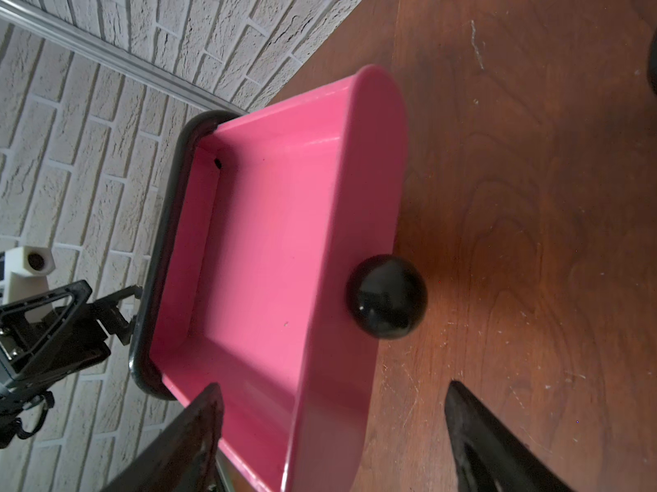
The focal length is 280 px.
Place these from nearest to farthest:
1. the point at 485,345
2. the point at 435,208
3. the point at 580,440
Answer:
the point at 580,440 < the point at 485,345 < the point at 435,208

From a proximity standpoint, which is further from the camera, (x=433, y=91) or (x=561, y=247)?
(x=433, y=91)

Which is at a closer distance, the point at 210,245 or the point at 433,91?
the point at 210,245

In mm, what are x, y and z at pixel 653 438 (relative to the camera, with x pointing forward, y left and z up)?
(114, -136, -75)

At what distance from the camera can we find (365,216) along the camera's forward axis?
0.108 meters

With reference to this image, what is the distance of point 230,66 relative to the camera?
59.1 centimetres

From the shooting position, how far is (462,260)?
0.195m

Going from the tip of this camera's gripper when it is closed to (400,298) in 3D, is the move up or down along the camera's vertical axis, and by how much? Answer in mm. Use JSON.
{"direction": "up", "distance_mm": 33}

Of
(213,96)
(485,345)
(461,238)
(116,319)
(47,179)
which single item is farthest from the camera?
(213,96)

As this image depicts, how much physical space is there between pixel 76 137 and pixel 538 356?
83.0 centimetres

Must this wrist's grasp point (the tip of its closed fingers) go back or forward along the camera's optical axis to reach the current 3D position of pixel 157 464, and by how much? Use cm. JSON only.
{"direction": "back", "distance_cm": 3.4}

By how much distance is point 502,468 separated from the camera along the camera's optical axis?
68 millimetres

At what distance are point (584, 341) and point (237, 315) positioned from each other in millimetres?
199

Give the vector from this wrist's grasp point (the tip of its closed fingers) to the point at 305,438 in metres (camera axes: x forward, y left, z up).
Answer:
(0.003, 0.011, -0.014)

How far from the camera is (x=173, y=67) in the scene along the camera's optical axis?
641 mm

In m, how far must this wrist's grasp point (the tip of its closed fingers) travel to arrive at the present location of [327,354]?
0.014

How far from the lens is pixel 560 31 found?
0.547 ft

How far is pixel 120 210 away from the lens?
24.95 inches

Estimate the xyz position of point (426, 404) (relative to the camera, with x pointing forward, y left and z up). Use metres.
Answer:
(0.199, -0.071, -0.106)

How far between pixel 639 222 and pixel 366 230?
13.3 cm

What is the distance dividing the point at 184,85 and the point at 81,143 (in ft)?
0.835

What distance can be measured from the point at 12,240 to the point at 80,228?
0.329 feet

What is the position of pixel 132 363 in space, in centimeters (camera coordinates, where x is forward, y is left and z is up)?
(18.3, 12.7, -7.1)

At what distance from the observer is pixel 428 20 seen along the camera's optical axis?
0.870ft

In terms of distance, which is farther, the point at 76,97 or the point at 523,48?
the point at 76,97

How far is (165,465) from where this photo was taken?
62mm

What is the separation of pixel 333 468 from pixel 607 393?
5.13 inches
